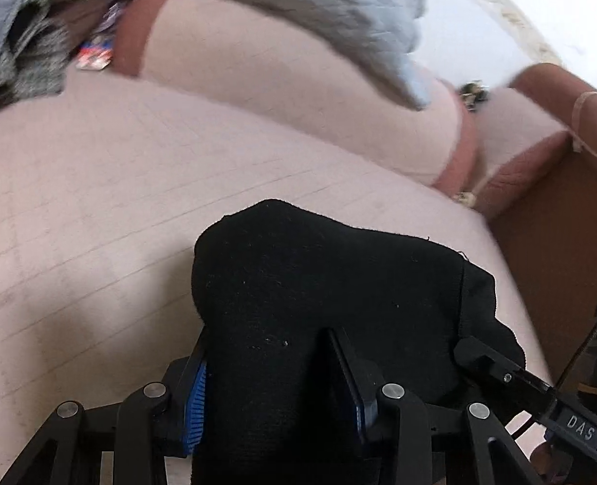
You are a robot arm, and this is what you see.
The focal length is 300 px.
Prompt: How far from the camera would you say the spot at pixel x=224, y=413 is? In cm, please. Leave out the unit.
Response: 8.4

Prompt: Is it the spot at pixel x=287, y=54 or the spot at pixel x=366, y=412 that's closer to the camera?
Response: spot at pixel x=366, y=412

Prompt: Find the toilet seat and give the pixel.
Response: Not in the image.

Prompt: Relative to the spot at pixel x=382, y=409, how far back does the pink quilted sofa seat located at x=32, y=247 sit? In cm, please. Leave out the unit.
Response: 8.5

